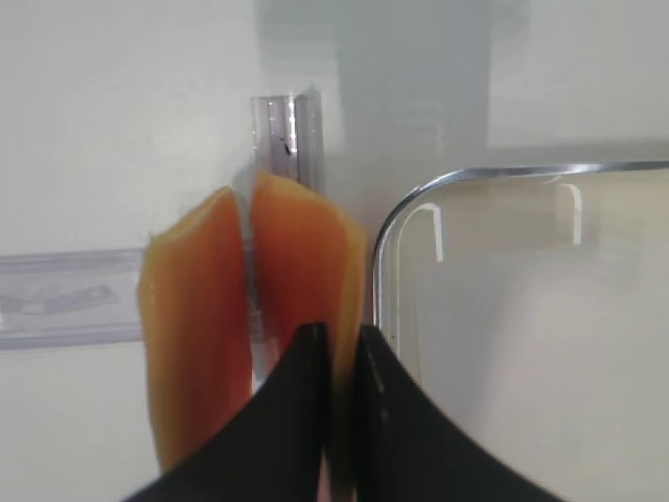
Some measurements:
pixel [639, 365] depth: 8.0 in
closest to lens, pixel [104, 89] or pixel [460, 352]: pixel [104, 89]
depth of pixel [564, 224]: 7.3 in
